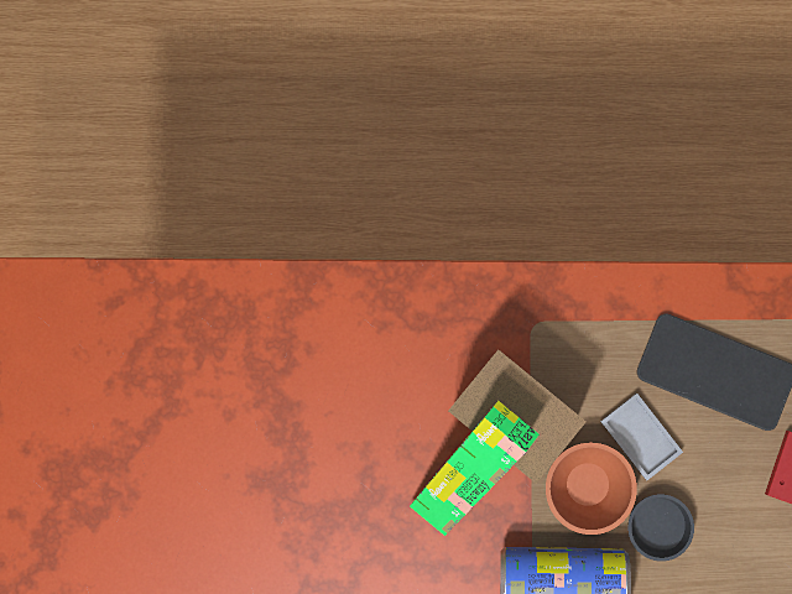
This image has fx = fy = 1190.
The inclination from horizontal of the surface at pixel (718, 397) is 0 deg.
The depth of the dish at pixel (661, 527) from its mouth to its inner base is 2.0 centimeters.
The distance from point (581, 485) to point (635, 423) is 8.1 centimeters.
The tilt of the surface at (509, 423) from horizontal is 35 deg.
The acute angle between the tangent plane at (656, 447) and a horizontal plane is 0 deg.
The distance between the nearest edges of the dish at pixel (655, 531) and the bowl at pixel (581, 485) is 0.9 centimeters.
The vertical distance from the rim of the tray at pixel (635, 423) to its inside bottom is 0.8 centimeters.
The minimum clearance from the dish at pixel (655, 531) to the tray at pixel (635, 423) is 1.5 centimeters.
